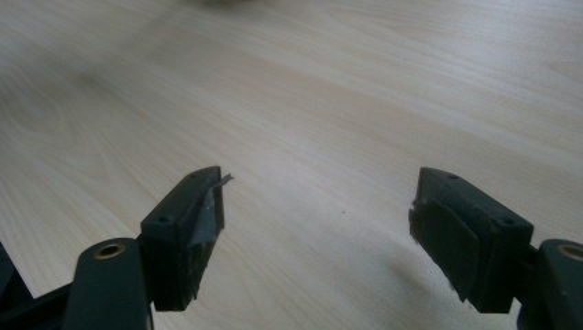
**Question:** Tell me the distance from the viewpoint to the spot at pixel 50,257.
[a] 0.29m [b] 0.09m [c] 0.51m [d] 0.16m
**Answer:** [d] 0.16m

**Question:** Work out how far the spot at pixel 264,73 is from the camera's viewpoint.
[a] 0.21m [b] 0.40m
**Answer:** [a] 0.21m

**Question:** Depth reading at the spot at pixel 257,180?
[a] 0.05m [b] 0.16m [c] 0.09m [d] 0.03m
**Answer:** [b] 0.16m

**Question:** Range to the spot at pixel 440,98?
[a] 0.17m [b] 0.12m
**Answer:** [a] 0.17m

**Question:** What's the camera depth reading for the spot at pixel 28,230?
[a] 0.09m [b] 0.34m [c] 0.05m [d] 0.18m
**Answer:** [d] 0.18m

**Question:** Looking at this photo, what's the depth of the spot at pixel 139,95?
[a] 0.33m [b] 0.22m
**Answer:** [b] 0.22m

